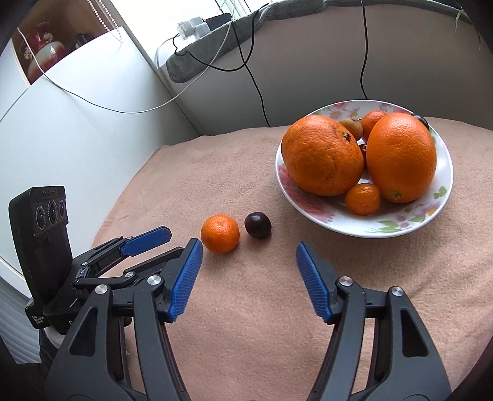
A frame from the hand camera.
Q: When handing tools across in bottom-to-top image order, which of the large orange at (322, 156) or the tiny orange fruit at (219, 233) passes over first?
A: the tiny orange fruit
Q: For a loop over y counting up from 0 in top-left-origin pixel coordinates, which is reached first, the dark round fruit at (257, 223) or the large orange at (322, 156)?
A: the large orange
